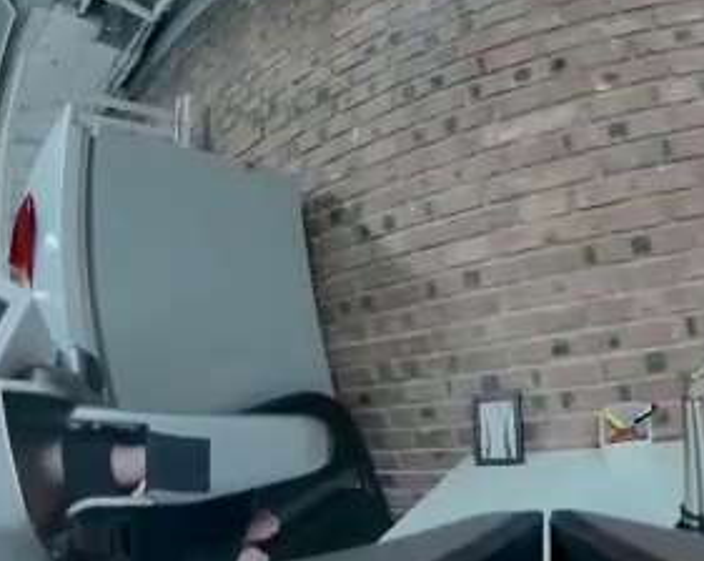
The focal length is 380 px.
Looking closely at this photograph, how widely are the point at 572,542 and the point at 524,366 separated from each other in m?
0.714

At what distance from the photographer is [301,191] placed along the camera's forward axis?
113.3 centimetres

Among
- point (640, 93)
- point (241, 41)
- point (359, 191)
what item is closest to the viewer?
point (640, 93)

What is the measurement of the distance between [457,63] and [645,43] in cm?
41.9

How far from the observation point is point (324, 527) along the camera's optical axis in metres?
0.761

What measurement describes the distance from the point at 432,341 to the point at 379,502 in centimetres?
42.1

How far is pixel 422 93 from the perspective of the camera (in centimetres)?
88.0

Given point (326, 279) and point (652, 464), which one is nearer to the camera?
point (652, 464)

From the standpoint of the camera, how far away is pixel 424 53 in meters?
0.880

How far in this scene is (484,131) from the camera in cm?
77.3

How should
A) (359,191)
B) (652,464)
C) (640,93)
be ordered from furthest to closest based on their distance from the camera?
(359,191) → (640,93) → (652,464)

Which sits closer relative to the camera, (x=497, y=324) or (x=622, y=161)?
(x=622, y=161)

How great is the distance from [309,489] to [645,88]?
3.486 ft

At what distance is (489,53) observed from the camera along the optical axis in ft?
2.521

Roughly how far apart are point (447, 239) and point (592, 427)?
51.7cm

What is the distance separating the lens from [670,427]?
1.657 feet

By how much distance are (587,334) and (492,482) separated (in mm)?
352

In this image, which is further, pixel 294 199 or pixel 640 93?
pixel 294 199

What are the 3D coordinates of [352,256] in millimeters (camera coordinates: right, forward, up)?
(-1, 1012, 60)

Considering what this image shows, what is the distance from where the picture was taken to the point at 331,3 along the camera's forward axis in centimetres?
110.5

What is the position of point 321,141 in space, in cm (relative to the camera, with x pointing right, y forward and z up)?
(-9.6, 108.7, 37.4)

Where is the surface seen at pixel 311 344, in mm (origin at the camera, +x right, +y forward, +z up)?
(-99, 959, -150)

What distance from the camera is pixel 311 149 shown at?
1112 millimetres
